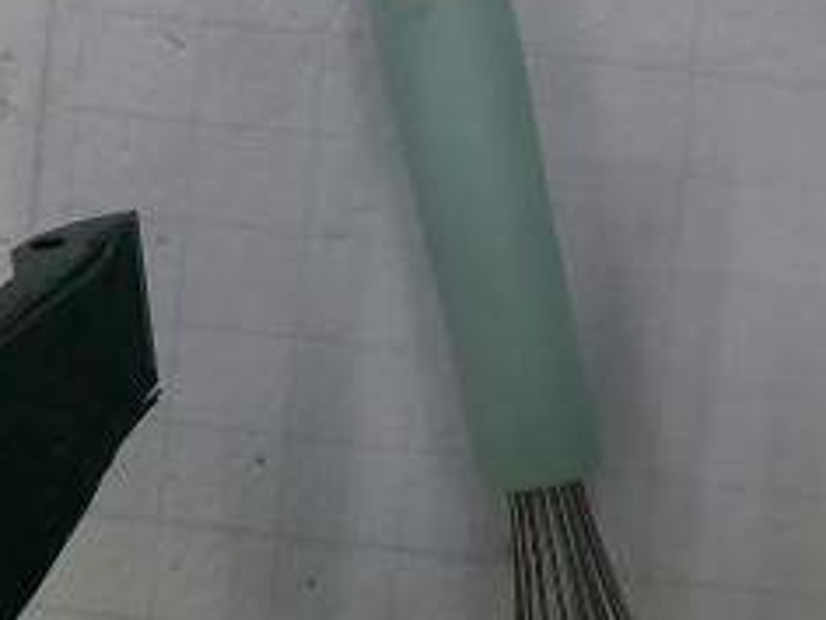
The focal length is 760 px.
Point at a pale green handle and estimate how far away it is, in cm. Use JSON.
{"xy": [446, 36], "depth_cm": 12.6}
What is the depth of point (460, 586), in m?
0.149
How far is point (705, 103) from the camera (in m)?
0.147
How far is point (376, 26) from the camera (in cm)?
13.4
